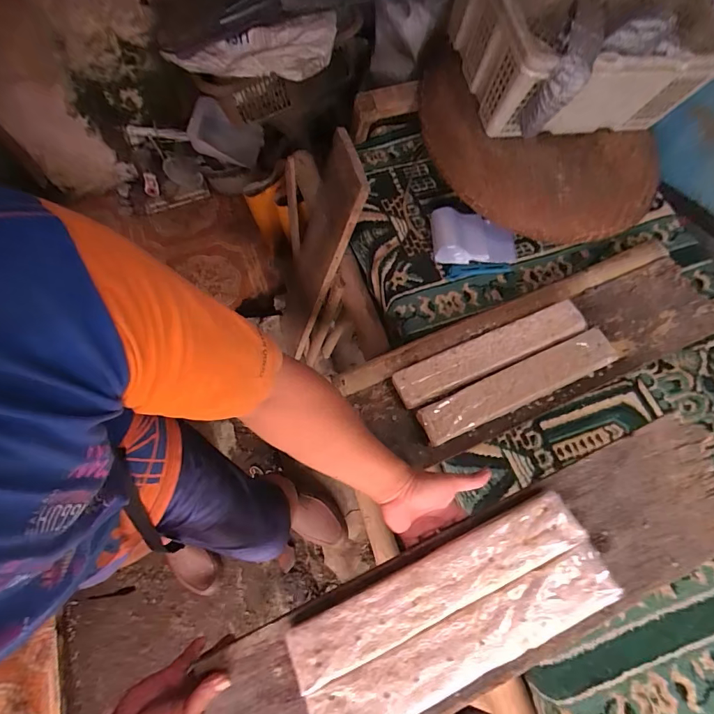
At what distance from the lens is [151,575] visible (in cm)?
117.4

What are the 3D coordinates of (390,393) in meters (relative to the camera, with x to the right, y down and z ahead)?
(0.062, 0.067, 0.757)

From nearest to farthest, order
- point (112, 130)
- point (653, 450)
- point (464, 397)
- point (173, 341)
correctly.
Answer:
1. point (173, 341)
2. point (653, 450)
3. point (464, 397)
4. point (112, 130)

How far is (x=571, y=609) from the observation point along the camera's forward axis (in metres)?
0.468

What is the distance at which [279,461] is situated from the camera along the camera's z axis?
1.289m

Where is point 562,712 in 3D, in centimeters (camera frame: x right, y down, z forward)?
(28.8, 49.9, 57.6)

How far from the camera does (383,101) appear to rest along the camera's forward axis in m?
0.918

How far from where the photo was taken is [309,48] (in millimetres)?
1107

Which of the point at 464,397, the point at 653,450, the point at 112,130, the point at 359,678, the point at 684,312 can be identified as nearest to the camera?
the point at 359,678

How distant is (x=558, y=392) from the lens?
73.7 centimetres

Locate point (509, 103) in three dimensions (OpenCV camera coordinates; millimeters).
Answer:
(284, -472, 765)

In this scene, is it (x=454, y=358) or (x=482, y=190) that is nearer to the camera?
(x=454, y=358)

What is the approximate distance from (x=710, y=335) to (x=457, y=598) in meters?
0.723

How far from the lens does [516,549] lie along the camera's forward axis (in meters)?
0.492

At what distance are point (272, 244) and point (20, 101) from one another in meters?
0.963

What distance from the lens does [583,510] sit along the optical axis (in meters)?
0.541

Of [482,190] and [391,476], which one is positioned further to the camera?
[482,190]

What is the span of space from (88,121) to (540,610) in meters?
1.865

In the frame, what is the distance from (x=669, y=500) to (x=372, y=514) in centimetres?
68.4

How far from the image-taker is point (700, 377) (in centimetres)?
77.2

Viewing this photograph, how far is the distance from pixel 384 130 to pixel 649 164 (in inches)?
24.01

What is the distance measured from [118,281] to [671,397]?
2.947ft
